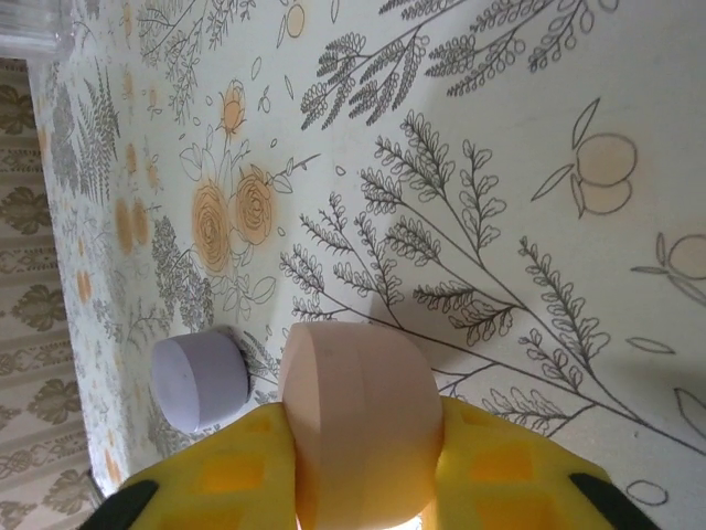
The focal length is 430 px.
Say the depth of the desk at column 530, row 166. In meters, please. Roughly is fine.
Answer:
Approximately 0.08 meters.
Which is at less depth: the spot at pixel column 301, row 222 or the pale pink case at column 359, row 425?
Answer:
The pale pink case at column 359, row 425.
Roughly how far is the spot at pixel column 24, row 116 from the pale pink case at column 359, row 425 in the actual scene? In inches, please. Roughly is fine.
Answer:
Approximately 30 inches.
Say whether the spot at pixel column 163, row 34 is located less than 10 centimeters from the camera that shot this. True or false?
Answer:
False.
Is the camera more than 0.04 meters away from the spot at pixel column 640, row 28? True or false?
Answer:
True.
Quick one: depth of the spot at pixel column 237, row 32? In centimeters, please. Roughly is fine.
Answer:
Approximately 15 centimeters.
